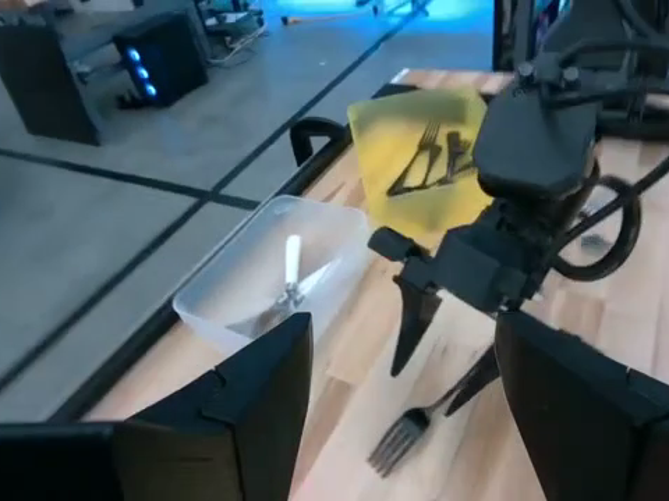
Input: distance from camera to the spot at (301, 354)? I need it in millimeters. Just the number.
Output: 93
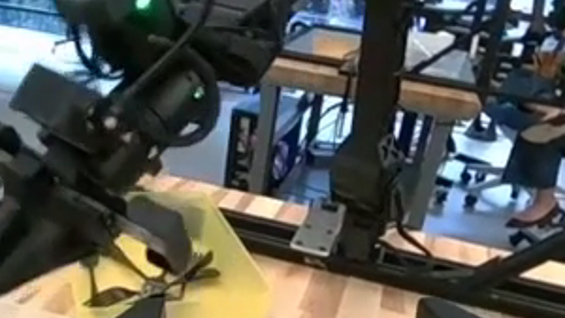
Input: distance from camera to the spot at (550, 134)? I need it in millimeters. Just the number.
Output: 2250
